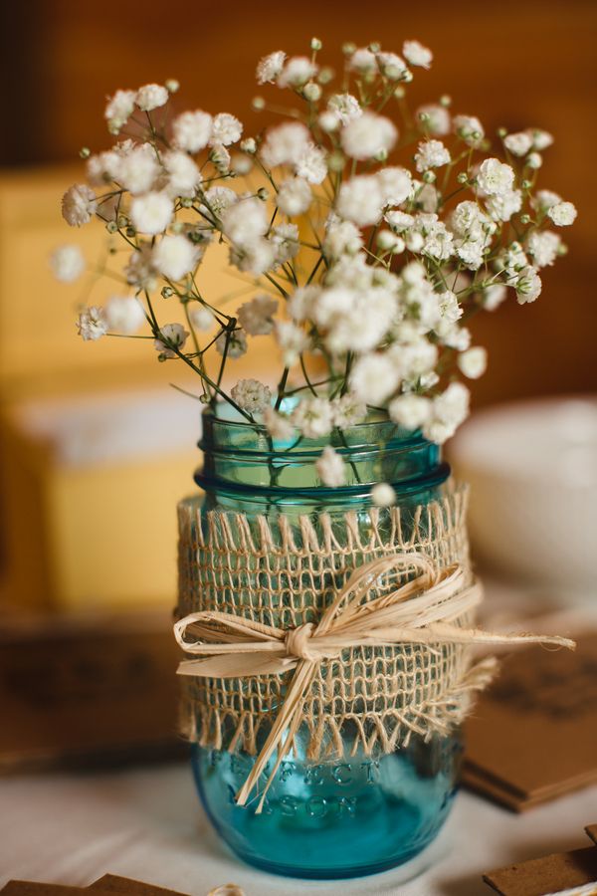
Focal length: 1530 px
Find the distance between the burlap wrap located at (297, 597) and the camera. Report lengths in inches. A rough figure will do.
17 in
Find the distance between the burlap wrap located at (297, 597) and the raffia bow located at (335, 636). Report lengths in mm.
18 mm
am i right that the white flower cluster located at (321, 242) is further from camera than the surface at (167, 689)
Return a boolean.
False
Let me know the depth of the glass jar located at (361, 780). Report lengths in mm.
442 mm
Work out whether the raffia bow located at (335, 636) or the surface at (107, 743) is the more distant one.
The surface at (107, 743)
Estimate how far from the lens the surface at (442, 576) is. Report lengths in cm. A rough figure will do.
45 cm
